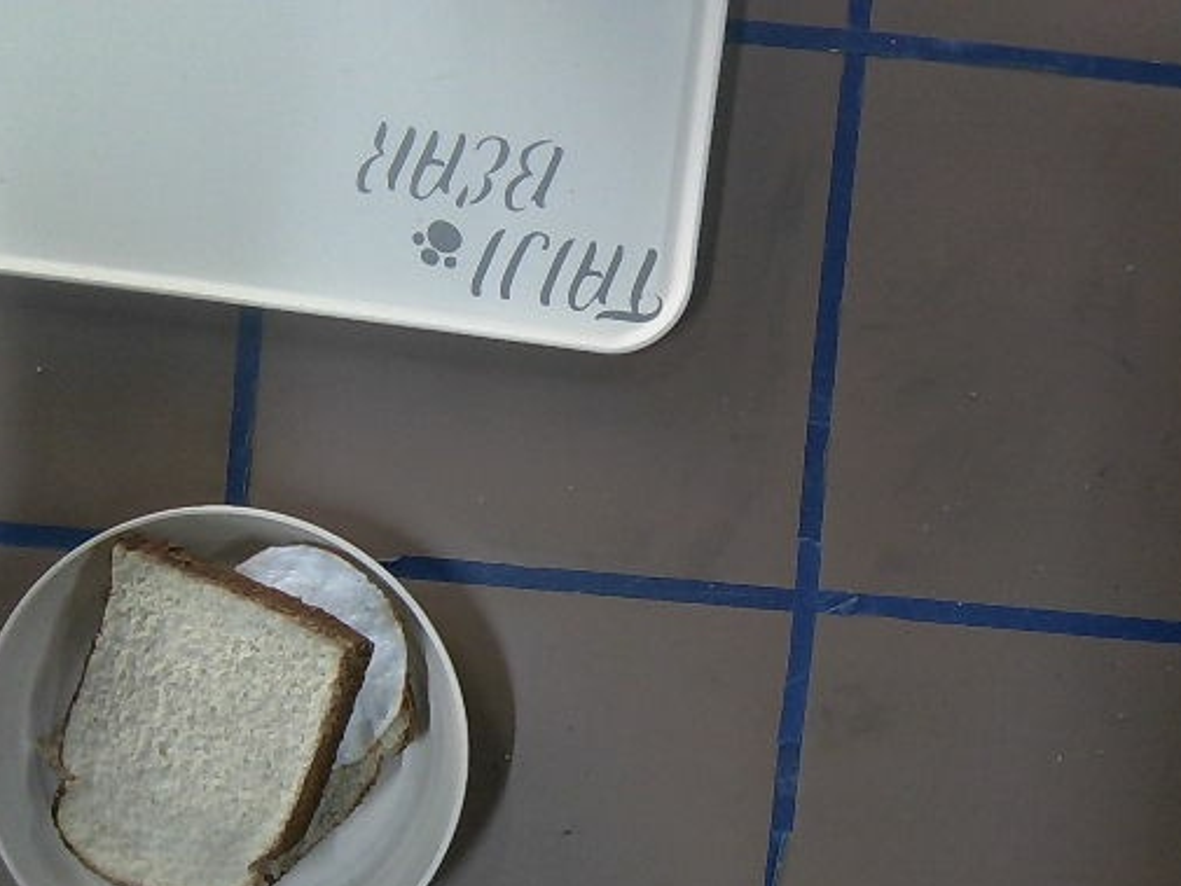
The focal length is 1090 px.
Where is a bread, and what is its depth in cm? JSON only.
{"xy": [218, 690], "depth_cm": 42.2}
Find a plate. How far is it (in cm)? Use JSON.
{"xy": [368, 870], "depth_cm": 46.2}
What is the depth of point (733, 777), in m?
0.473
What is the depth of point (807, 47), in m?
0.461
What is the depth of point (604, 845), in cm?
47.3
